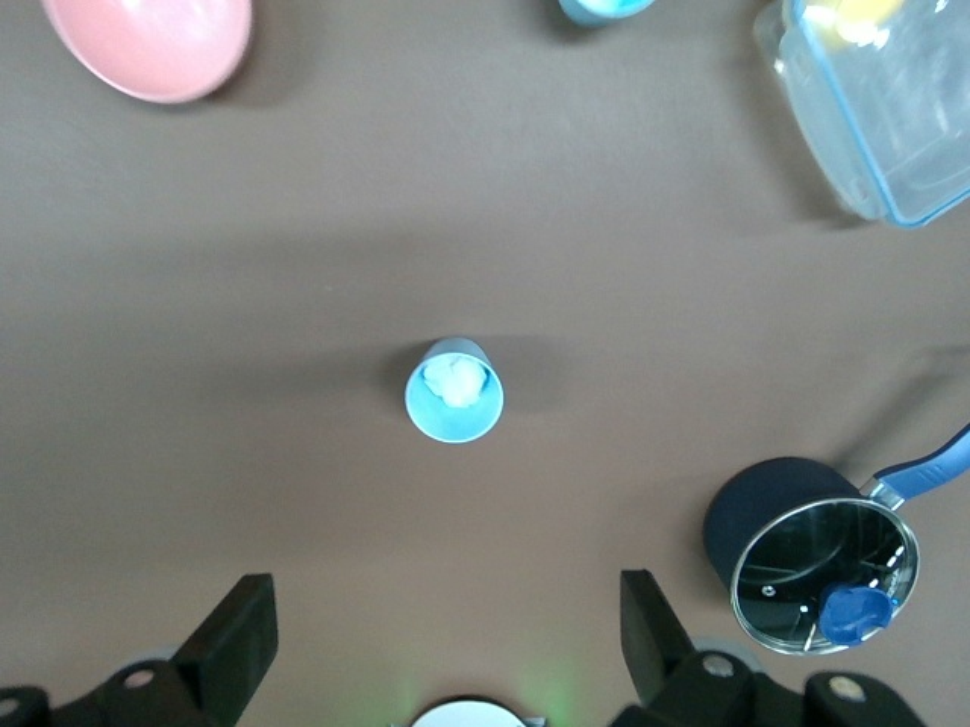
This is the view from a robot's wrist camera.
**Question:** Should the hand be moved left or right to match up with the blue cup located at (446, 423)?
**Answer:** left

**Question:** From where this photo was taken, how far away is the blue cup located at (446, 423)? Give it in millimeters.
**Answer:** about 508 millimeters

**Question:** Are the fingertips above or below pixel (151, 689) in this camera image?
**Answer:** above

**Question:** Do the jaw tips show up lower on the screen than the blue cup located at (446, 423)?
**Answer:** yes

